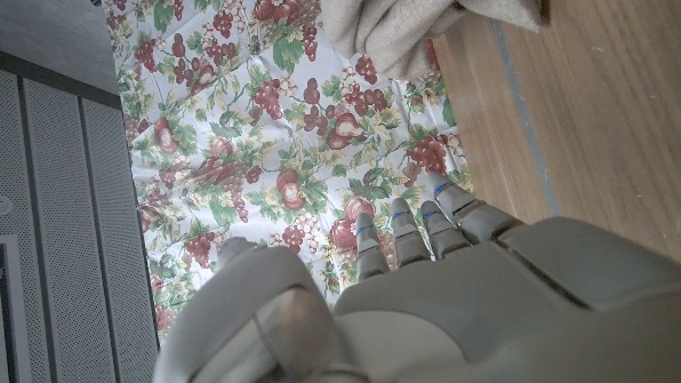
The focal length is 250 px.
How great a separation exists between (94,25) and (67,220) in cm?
77.0

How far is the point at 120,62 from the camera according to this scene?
0.792 m

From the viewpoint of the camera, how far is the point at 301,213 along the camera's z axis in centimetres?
59.1

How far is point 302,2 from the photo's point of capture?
0.651 m

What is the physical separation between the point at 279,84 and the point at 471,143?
1.519 ft

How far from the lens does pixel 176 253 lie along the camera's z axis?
2.216 ft

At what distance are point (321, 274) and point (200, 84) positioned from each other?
0.568 m

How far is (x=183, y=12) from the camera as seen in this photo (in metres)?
0.725

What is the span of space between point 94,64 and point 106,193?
0.571 metres

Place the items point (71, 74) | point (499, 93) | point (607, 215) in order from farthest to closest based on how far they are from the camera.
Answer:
1. point (71, 74)
2. point (499, 93)
3. point (607, 215)

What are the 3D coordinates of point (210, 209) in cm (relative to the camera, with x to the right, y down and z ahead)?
(-33.6, 4.5, 66.1)

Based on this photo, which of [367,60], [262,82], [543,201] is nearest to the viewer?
[543,201]

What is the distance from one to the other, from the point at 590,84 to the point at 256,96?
644 mm

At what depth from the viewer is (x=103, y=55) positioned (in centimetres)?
121.8

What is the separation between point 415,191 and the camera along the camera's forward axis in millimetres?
517

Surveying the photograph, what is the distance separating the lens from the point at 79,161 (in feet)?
4.076

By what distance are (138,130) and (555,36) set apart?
92.9cm

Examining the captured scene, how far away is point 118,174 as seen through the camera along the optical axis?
139.0 cm

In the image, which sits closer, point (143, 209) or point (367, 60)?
point (367, 60)

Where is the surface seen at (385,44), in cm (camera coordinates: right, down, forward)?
(4.5, -13.3, 25.6)

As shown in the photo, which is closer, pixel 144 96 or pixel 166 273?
pixel 166 273

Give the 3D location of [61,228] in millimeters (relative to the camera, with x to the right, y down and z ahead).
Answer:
(-1213, 148, 1113)

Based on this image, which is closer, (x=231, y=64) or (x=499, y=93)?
(x=499, y=93)
